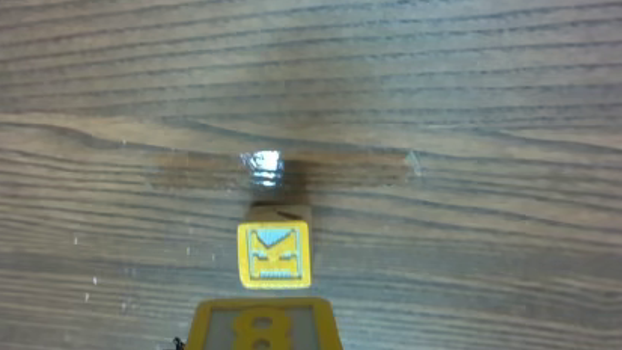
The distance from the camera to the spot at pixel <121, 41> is 22 centimeters.
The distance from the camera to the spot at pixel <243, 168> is 23 centimeters.
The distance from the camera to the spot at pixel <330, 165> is 23 centimeters.
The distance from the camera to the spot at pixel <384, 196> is 23 centimeters.
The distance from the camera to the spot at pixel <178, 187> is 23 centimeters.
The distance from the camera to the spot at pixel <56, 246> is 24 centimeters.
